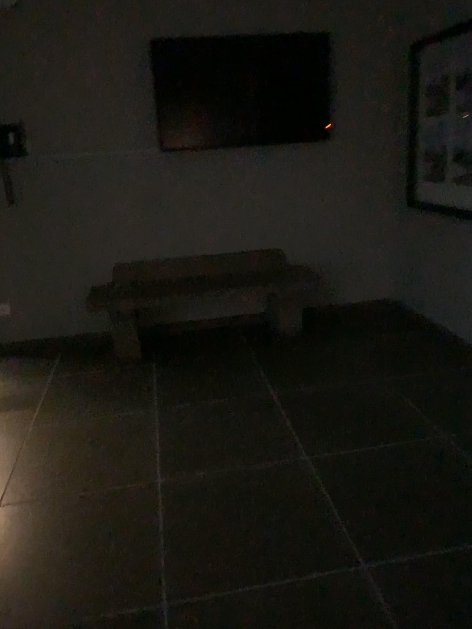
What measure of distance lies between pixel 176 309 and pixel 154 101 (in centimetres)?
148

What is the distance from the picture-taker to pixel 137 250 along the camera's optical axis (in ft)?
13.2

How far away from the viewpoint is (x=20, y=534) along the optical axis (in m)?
2.10

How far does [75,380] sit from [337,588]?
7.39ft

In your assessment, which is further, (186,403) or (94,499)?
(186,403)

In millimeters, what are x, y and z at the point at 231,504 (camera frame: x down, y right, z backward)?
(782, -20, -2169)

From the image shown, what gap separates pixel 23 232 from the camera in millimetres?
3866

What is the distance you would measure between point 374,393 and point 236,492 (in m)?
1.14

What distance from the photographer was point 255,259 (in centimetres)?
400

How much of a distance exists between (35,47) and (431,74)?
2672 mm

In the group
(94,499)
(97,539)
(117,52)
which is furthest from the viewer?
(117,52)

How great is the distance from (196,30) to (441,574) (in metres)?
3.52

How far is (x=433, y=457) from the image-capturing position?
2.38 metres

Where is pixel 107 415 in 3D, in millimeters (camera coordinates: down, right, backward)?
(573, -728, -2980)

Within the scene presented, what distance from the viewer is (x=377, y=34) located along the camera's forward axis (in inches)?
151

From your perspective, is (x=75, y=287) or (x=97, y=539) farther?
(x=75, y=287)

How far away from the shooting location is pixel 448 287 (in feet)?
11.8

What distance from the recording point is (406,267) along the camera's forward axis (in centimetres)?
423

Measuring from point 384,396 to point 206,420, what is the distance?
1.01 meters

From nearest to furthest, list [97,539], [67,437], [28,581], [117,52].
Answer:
[28,581], [97,539], [67,437], [117,52]

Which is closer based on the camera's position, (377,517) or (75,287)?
(377,517)

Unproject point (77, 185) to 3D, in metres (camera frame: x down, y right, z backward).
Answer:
(-0.94, -1.16, -3.83)

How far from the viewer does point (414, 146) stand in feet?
12.6
